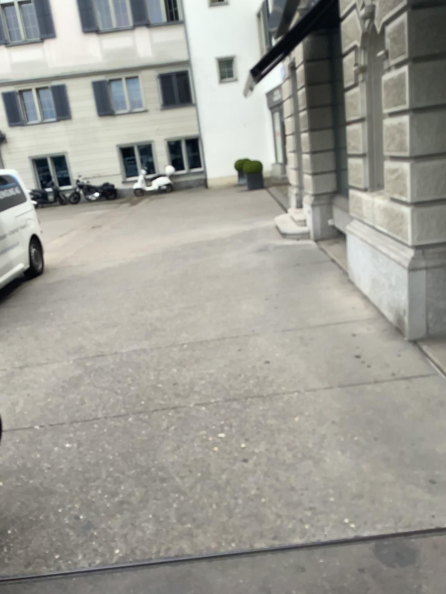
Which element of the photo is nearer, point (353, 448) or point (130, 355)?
point (353, 448)

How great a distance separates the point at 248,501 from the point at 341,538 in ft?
1.61

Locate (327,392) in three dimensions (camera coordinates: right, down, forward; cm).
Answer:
(71, 69, 327)

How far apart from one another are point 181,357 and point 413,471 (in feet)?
7.36

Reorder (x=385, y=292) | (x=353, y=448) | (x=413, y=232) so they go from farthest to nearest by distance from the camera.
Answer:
(x=385, y=292) > (x=413, y=232) > (x=353, y=448)

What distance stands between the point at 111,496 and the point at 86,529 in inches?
9.1

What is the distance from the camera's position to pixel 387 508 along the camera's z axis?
7.17 feet

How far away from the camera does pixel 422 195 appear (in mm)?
3432

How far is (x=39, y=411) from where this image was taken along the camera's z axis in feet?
11.8

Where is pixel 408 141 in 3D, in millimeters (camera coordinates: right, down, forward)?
(1307, -1043, 3396)

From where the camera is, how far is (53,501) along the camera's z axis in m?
2.59

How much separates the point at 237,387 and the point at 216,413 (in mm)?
358

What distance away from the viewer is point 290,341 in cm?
421

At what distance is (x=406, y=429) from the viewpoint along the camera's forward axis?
273 centimetres

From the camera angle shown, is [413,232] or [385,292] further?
[385,292]

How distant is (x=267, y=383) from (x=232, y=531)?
1414 mm

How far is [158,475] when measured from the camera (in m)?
2.67

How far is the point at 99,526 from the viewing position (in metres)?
2.36

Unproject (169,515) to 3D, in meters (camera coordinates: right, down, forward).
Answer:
(-0.26, 1.10, 2.37)

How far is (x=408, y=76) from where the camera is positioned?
3.31m

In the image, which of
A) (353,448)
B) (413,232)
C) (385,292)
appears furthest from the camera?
(385,292)

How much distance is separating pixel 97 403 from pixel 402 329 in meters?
2.43
